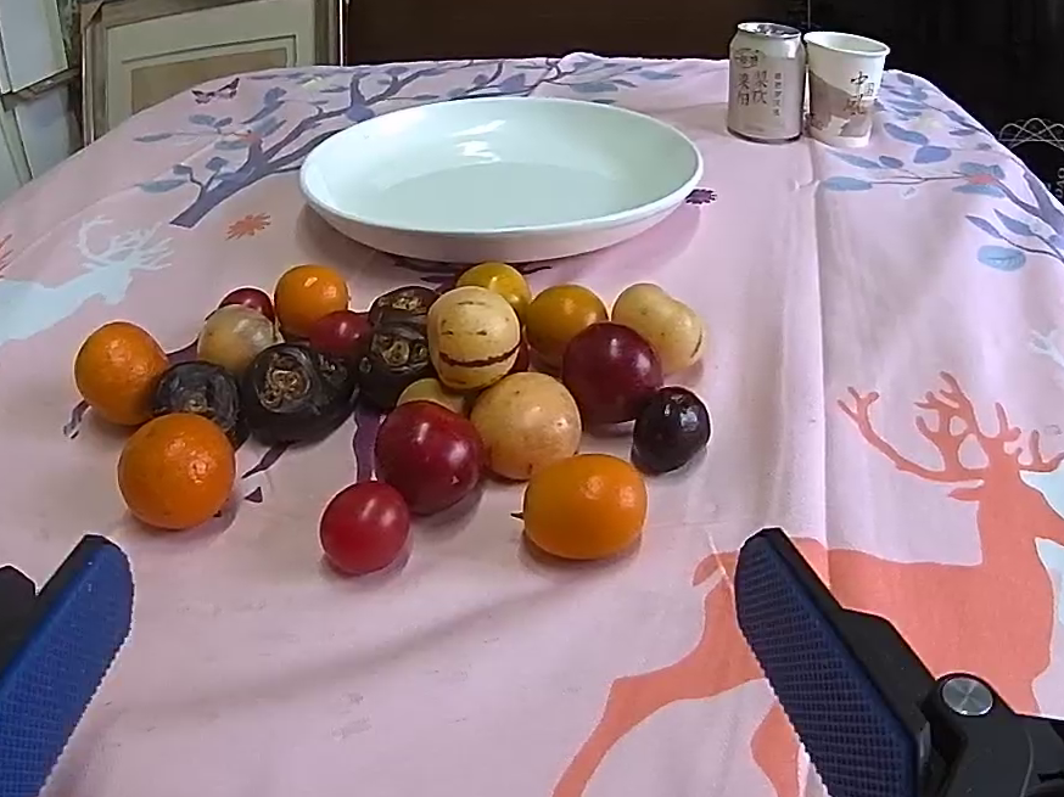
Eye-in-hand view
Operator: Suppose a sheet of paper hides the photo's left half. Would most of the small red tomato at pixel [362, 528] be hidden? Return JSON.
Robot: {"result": "yes"}
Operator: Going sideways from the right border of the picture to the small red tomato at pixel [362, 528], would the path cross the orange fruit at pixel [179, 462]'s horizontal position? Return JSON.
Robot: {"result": "no"}
